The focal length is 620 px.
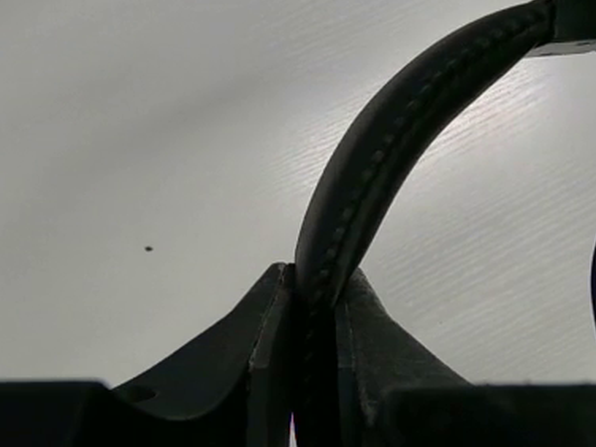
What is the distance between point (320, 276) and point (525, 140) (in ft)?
1.08

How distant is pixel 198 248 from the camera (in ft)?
1.32

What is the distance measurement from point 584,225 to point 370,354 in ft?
1.13

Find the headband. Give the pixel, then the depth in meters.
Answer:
(417,105), 0.116 meters

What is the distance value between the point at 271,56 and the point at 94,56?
0.401ft

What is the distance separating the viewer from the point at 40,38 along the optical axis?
437mm

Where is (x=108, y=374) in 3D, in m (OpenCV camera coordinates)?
(-0.115, 0.093, 0.390)

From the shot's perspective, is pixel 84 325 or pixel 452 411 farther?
pixel 84 325

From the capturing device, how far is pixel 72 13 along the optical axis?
44.0 centimetres

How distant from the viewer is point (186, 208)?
0.41 m

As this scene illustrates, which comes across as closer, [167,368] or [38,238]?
[167,368]

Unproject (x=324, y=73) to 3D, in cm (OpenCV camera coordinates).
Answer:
(1.8, -10.2, 42.0)

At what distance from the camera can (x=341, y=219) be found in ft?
0.38

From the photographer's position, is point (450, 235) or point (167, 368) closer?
point (167, 368)

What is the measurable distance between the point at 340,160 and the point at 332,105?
0.30 m

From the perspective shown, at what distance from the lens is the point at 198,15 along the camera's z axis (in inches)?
17.08

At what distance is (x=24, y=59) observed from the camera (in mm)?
435

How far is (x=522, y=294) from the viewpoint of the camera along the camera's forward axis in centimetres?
38.3
